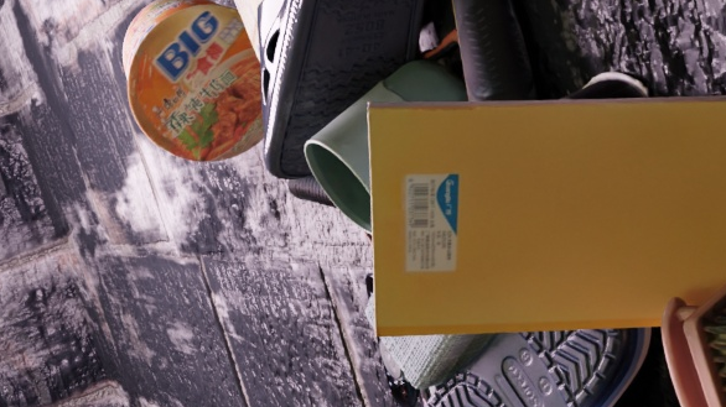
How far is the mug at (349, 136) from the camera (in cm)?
79.9
